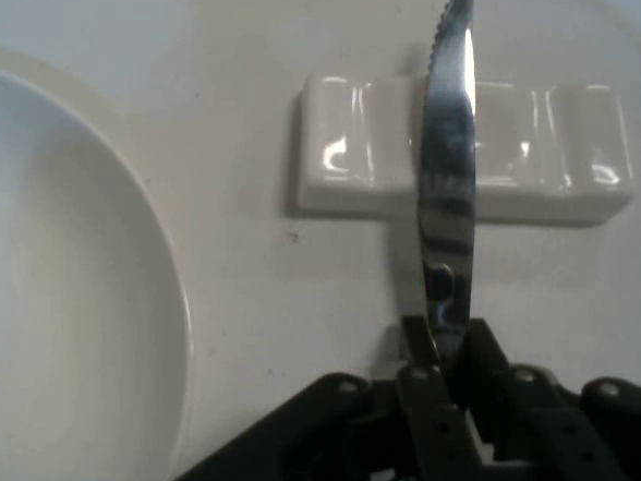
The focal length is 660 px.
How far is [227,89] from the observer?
0.217m

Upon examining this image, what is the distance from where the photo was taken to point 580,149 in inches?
7.86

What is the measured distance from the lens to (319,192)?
19.5 centimetres

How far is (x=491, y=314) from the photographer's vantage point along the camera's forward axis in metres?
0.202

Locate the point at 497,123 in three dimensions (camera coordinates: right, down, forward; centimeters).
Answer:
(5.3, -3.5, 19.9)

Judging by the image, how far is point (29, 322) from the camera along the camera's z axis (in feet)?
0.622

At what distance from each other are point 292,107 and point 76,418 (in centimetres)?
11.4

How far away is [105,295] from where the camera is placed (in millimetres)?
190

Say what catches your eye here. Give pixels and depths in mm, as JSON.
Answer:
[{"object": "knife", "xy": [447, 170], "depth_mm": 186}, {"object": "plate", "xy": [73, 311], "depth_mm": 191}]

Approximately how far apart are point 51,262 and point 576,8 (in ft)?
0.634

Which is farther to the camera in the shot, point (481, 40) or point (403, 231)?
point (481, 40)

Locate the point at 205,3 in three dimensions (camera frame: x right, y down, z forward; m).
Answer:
(-0.039, -0.080, 0.224)

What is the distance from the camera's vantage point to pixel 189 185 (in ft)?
0.680

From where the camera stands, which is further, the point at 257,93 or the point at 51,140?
the point at 257,93

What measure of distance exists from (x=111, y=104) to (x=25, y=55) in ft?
0.106

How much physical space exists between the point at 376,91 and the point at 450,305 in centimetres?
7.2

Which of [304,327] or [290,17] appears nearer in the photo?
[304,327]

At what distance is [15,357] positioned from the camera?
0.187 meters
